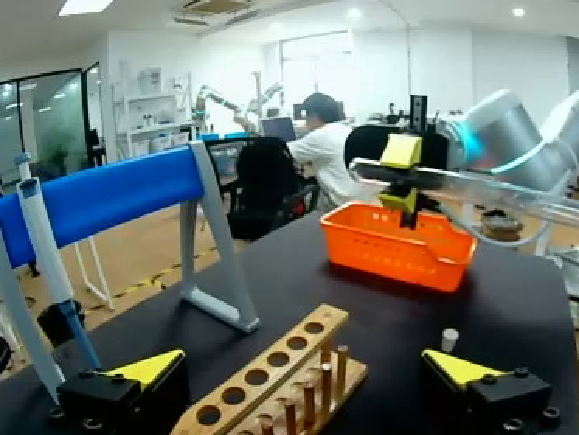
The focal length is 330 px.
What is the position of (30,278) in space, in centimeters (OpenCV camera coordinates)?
(-228.0, 49.4, 219.4)

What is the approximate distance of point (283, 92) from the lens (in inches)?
141.06

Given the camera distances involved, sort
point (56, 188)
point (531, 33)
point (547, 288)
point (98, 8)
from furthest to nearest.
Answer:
point (531, 33), point (98, 8), point (547, 288), point (56, 188)

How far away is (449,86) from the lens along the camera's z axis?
14.495 ft

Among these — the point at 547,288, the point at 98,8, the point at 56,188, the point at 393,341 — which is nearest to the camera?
the point at 56,188

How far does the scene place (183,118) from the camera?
4902 millimetres

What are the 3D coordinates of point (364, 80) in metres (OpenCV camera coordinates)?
(1.266, -2.396, 5.274)

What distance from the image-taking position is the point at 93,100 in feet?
15.676

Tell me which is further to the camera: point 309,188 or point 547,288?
point 309,188

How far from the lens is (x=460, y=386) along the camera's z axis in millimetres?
67

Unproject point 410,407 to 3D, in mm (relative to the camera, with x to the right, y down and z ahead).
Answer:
(136, 214, 309)

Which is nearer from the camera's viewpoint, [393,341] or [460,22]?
[393,341]

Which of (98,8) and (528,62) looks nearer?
(98,8)

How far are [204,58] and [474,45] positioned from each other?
438.0 centimetres

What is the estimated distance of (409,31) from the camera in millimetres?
4501

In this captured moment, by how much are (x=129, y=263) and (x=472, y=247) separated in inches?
100.28

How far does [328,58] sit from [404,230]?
18.916 ft

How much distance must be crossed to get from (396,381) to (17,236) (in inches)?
17.73

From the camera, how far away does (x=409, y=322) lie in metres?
0.462

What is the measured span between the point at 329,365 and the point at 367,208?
47.3 centimetres

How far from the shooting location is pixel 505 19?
3244 millimetres

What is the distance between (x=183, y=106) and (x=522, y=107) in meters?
5.175

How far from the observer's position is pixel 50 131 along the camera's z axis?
4419 mm
